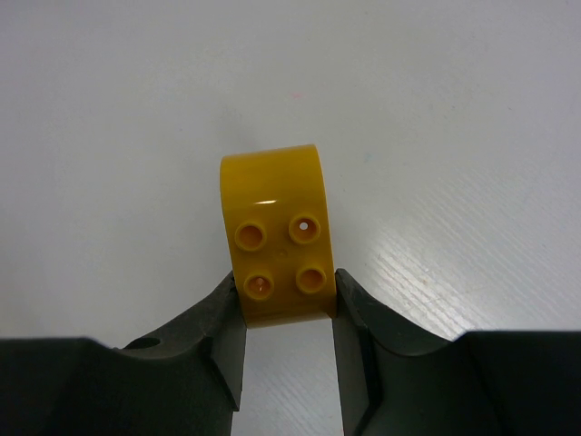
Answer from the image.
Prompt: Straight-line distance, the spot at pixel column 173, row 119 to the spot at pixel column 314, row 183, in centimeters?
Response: 21

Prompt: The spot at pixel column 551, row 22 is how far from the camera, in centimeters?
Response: 24

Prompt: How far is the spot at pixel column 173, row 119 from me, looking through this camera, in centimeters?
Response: 28

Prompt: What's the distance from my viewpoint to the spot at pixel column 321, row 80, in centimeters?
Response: 26

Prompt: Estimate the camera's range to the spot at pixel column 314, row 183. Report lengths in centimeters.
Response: 11

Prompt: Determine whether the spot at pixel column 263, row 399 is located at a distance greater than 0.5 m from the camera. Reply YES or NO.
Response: NO

